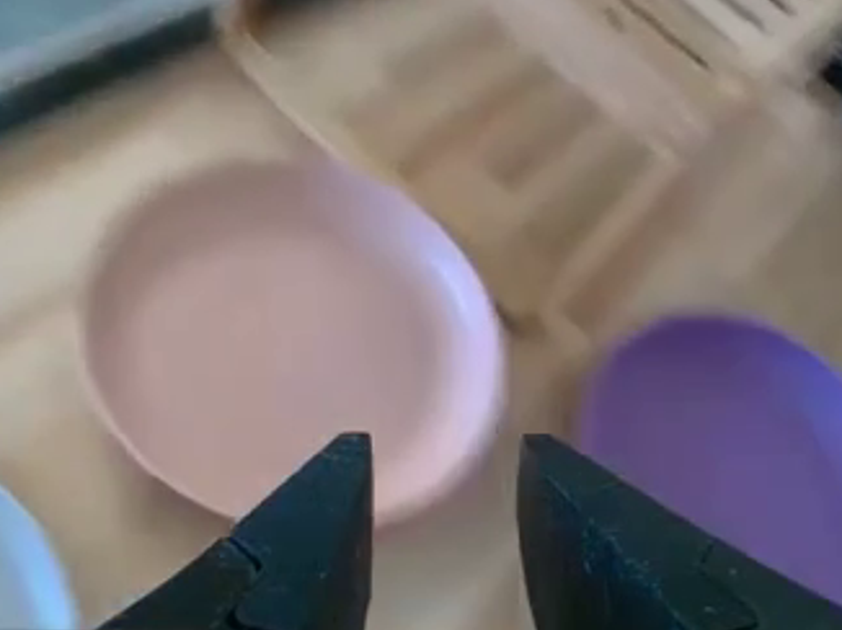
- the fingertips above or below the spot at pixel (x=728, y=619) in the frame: above
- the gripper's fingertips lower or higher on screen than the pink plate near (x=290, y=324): lower
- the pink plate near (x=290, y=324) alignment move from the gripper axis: left 5.5 centimetres, then down 8.4 centimetres
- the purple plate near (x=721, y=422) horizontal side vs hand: right
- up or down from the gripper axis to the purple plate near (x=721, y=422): down
